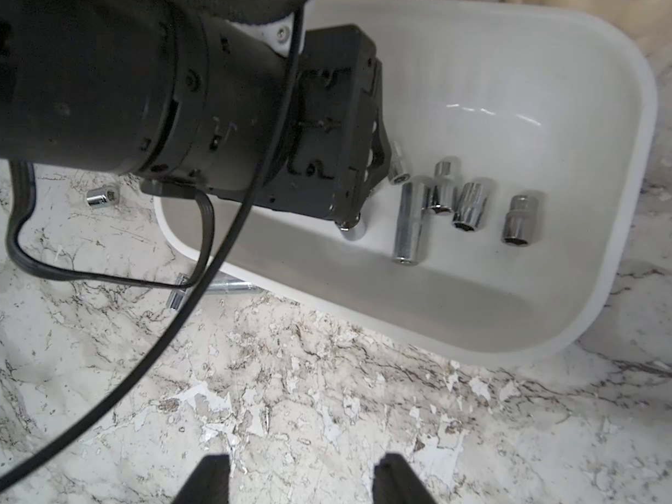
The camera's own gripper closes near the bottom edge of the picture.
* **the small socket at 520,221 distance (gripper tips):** 7.4 inches.
